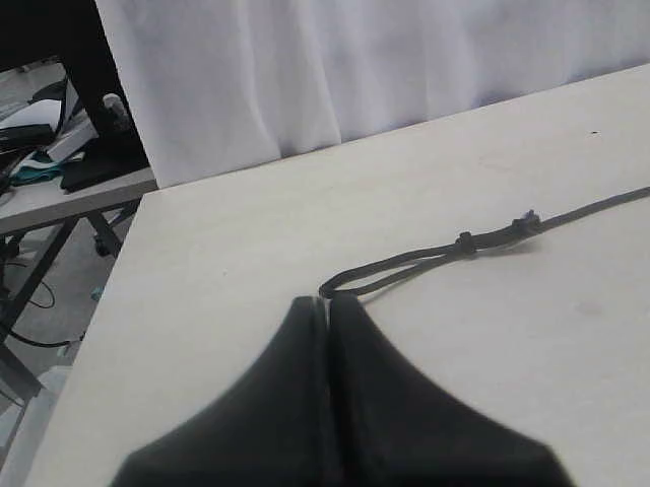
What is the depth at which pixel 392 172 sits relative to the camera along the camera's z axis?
0.589 metres

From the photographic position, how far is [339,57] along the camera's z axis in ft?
2.099

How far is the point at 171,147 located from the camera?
2.180 feet

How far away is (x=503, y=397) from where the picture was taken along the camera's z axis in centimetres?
31.2

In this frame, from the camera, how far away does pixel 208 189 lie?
0.665 metres

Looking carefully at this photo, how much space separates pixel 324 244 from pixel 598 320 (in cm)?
24.4

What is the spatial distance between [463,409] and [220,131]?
0.628m

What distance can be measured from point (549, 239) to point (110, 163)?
65.0 cm

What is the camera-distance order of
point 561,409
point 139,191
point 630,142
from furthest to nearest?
1. point 139,191
2. point 630,142
3. point 561,409

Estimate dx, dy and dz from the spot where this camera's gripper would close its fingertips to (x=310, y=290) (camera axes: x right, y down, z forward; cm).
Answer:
(-1.3, 3.0, 32.0)

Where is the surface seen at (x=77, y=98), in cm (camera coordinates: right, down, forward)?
(-41.7, -20.7, 85.6)

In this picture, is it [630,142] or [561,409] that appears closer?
[561,409]

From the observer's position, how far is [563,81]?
2.305 feet

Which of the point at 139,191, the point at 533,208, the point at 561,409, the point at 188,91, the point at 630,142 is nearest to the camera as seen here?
the point at 561,409

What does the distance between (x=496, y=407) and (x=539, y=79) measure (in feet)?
1.752

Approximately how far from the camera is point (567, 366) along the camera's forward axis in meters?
0.319

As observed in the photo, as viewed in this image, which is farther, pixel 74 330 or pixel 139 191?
pixel 74 330

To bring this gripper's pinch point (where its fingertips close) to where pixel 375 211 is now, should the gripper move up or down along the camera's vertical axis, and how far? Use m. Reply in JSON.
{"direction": "up", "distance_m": 0.042}

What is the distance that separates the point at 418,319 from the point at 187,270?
0.250 m

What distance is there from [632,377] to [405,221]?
0.238 m

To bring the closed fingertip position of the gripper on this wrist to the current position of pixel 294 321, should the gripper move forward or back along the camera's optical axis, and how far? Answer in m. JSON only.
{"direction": "back", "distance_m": 0.019}

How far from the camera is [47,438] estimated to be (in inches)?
14.44

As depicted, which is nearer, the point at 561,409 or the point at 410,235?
the point at 561,409

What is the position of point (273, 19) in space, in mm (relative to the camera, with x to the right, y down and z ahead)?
(-58, -235, 588)

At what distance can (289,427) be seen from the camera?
0.063 metres

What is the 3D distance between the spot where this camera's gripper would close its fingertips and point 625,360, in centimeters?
27.4

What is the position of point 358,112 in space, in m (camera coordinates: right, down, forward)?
(0.047, -0.149, 0.683)
